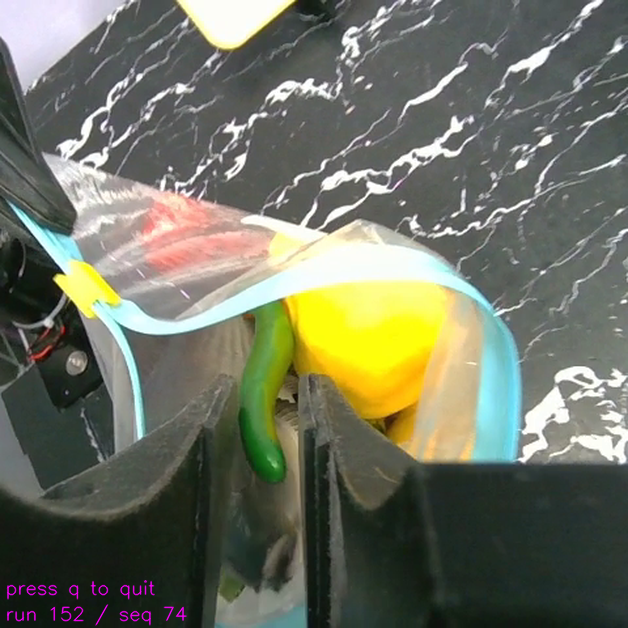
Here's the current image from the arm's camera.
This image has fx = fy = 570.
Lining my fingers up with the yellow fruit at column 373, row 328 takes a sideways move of 3.4 centimetres right.
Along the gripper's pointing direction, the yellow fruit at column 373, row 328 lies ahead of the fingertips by 3.7 centimetres.
